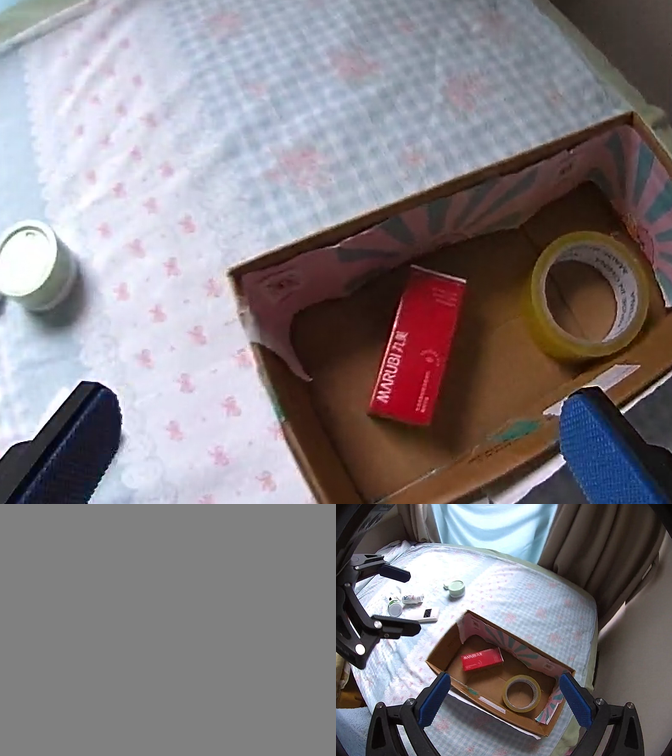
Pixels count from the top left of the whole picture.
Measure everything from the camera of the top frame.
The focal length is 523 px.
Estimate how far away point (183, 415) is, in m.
0.361
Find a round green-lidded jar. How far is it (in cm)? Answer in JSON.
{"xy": [34, 265], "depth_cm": 37.1}
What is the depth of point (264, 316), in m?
0.321
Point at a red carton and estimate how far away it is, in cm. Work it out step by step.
Location: (418, 345)
Edge pixels: (387, 339), (449, 356)
Apparent size = sqrt((449 - 387)^2 + (356 - 339)^2) = 64 px
Real size: about 4.2 cm
Depth = focal length * real size / apparent size = 523 * 4.2 / 64 = 34.3 cm
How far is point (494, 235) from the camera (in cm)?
40.1
